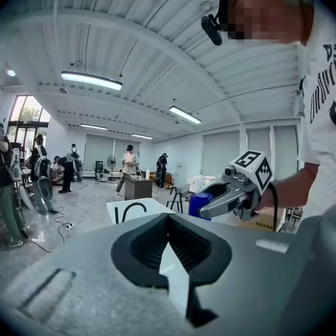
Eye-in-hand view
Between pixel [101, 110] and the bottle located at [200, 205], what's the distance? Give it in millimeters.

Roughly 4267 millimeters in a straight line.

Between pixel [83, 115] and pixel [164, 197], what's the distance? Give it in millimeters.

Roughly 4761 millimeters in a straight line.

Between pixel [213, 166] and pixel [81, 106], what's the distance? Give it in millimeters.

Roughly 5524 millimeters in a straight line.

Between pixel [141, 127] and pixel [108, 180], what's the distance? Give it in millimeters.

Roughly 3467 millimeters in a straight line.

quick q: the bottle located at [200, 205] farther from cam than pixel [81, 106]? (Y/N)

N

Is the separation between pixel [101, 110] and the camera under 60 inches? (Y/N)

N

